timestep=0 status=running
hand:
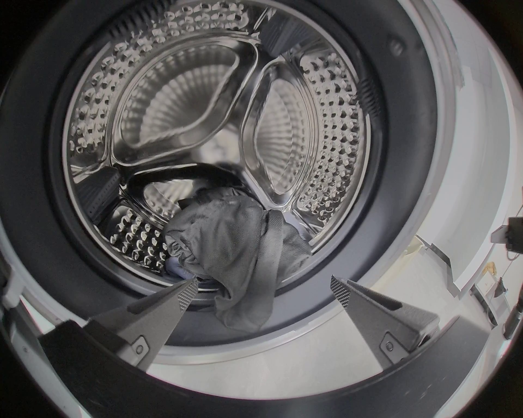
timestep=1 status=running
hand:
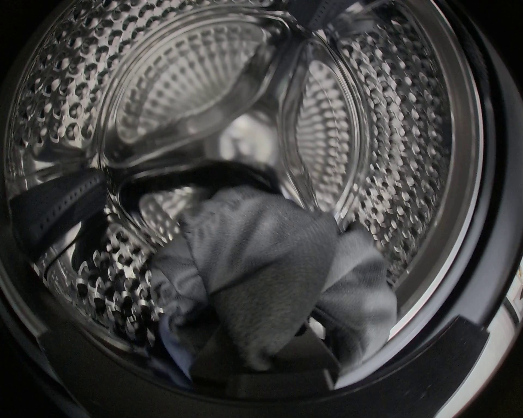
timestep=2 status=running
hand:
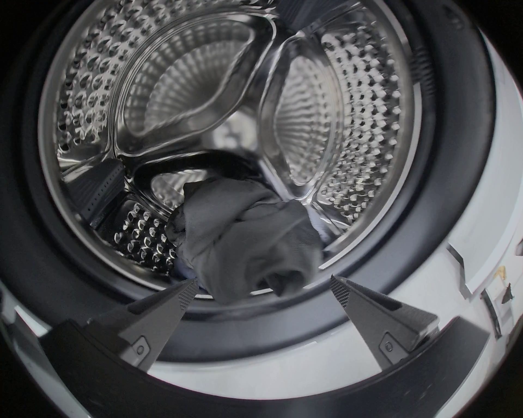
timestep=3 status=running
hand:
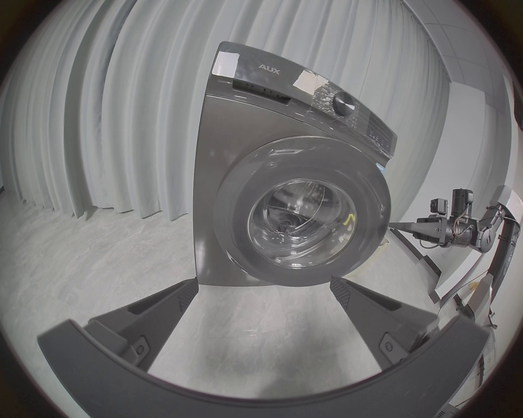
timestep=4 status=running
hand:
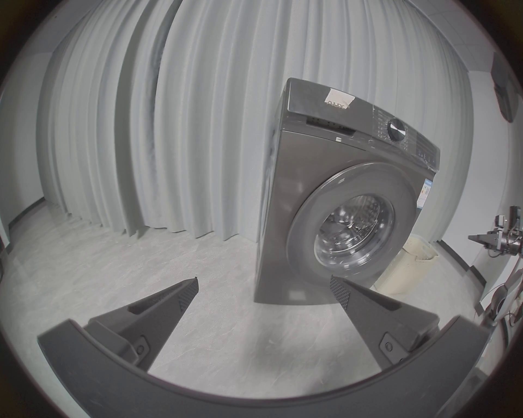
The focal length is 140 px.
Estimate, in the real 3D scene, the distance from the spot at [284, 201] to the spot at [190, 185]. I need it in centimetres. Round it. 66 centimeters
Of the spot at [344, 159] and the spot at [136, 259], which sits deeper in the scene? The spot at [136, 259]
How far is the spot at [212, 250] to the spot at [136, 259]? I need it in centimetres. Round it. 52 centimeters
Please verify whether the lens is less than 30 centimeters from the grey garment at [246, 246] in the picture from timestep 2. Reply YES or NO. YES
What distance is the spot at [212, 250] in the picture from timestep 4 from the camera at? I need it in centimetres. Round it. 89 centimeters
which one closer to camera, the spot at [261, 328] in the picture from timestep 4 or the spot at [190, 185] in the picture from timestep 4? The spot at [261, 328] in the picture from timestep 4
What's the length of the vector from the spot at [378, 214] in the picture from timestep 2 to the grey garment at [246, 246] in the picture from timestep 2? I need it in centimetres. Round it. 15 centimeters
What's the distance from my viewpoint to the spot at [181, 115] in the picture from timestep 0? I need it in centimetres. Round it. 21 centimeters
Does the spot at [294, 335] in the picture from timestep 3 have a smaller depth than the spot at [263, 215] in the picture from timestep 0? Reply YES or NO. NO
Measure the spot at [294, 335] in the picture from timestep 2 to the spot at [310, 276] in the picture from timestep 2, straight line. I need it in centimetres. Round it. 7 centimeters
